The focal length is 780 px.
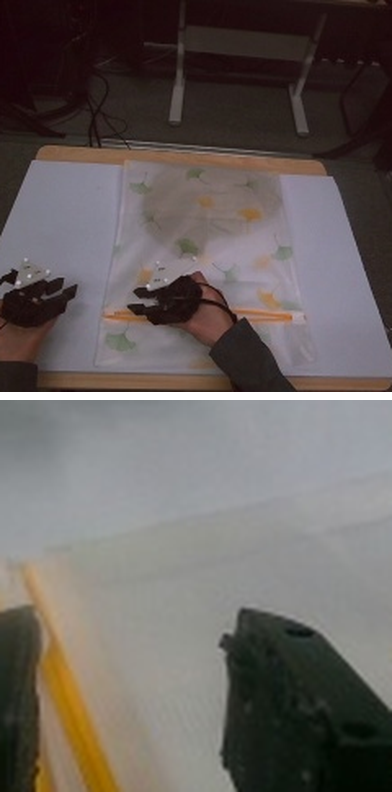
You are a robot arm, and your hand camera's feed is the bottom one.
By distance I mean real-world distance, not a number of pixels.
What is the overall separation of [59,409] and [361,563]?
91 mm

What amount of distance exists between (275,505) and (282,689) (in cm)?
11.8

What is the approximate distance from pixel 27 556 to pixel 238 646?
0.090 meters

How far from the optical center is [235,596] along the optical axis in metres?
0.185

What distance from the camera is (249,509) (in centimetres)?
20.1

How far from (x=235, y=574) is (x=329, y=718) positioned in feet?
0.365

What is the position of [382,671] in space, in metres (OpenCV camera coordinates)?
(0.039, 0.016, 0.175)

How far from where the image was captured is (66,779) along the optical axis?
0.498 ft

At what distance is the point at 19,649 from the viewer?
3.52 inches

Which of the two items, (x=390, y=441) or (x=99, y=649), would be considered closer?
(x=99, y=649)

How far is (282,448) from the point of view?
0.215 m

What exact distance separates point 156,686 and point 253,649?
0.071 meters

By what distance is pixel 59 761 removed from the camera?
0.504 feet

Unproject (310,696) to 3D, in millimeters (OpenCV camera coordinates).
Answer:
(11, 10, 83)

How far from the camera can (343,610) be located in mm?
184

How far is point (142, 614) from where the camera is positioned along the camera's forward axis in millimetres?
179

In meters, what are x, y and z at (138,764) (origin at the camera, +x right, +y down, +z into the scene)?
(-0.012, 0.034, 0.157)

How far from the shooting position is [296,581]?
18.9 centimetres

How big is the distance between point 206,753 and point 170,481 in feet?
0.251
